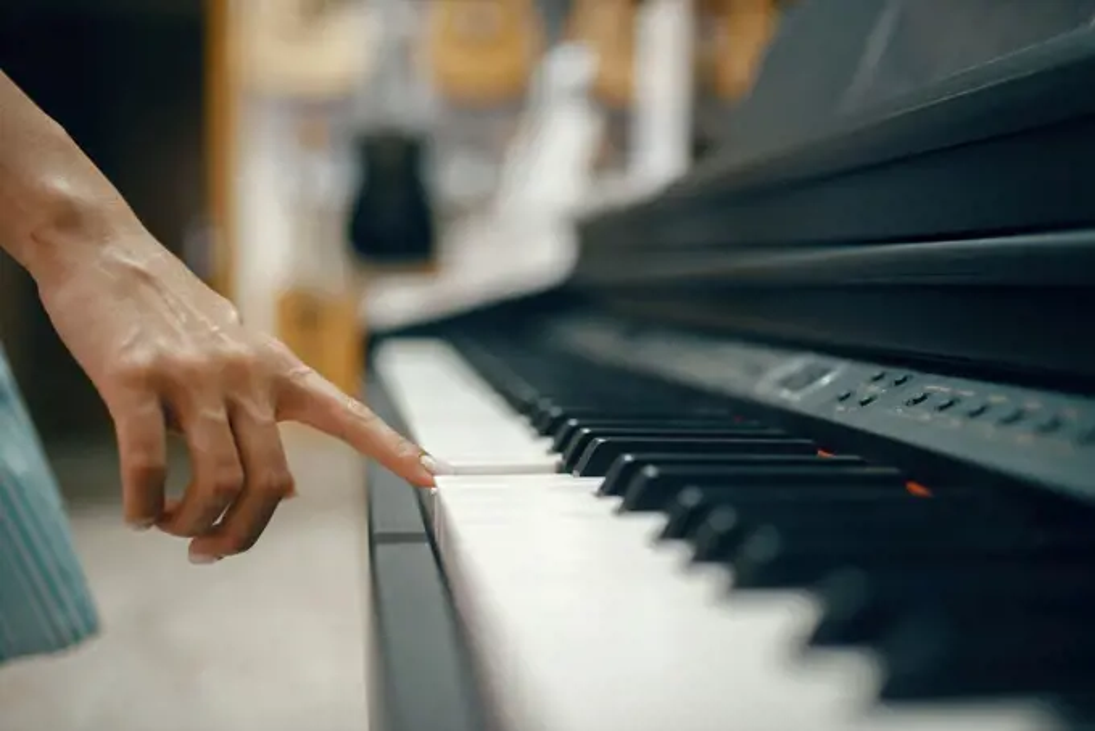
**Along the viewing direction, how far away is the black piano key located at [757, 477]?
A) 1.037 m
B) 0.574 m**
B)

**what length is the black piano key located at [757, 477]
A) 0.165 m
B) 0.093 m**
B)

